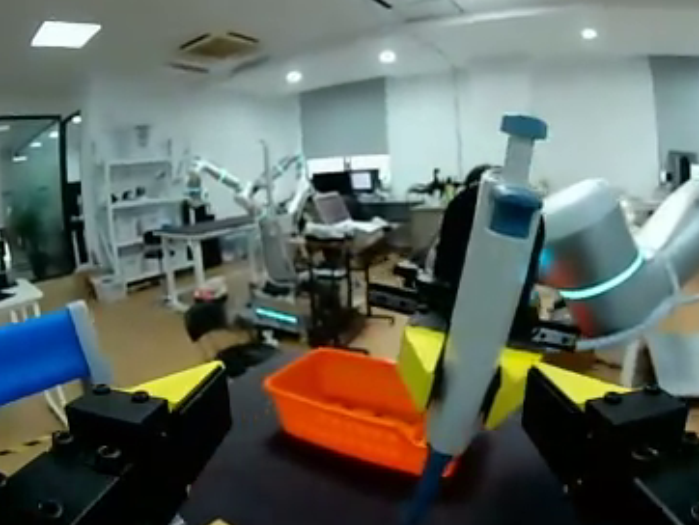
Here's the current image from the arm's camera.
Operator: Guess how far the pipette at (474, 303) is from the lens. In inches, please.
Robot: 5.9
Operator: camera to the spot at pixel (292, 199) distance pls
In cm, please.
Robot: 334.5
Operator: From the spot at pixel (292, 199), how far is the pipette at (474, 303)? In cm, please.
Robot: 328.1
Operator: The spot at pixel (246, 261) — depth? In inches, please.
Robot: 218.7
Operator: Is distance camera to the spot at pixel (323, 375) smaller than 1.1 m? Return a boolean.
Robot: true
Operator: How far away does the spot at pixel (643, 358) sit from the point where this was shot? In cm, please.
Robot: 195.9
